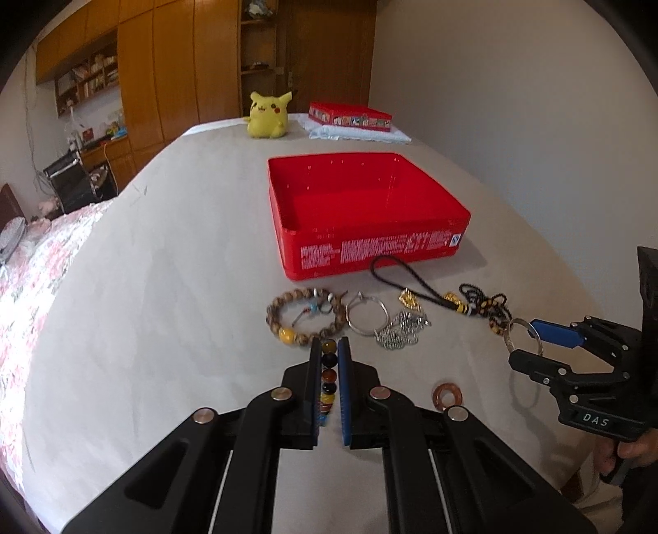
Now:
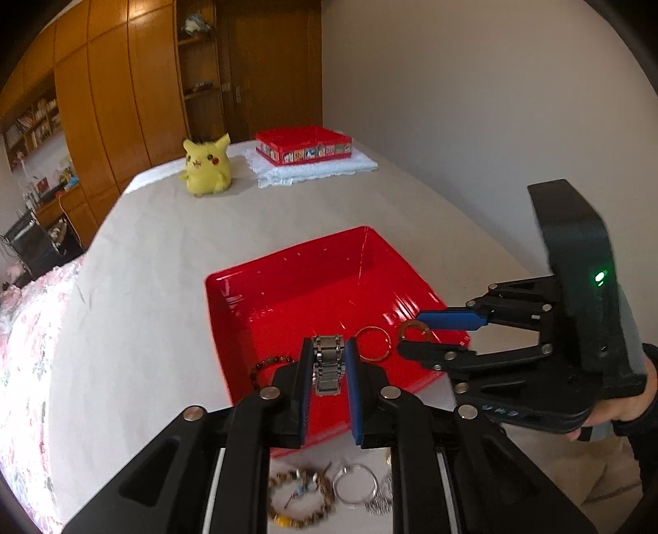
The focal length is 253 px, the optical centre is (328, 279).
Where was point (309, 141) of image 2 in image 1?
[356, 111]
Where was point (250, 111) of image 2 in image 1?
[299, 97]
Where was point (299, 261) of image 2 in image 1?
[341, 167]
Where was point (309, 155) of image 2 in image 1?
[355, 122]
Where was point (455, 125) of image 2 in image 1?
[486, 127]
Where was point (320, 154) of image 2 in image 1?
[364, 123]
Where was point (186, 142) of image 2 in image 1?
[253, 94]
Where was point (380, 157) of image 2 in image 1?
[413, 137]
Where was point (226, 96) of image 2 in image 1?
[279, 79]
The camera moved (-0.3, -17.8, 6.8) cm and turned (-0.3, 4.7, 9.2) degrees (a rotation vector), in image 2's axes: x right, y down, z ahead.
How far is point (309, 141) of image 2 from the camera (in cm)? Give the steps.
In image 1: (356, 111)
Lens distortion: too large to triangulate
Estimated depth ≈ 64.6 cm
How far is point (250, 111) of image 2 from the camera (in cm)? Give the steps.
In image 1: (299, 97)
Lens distortion: too large to triangulate
Estimated depth ≈ 201.8 cm
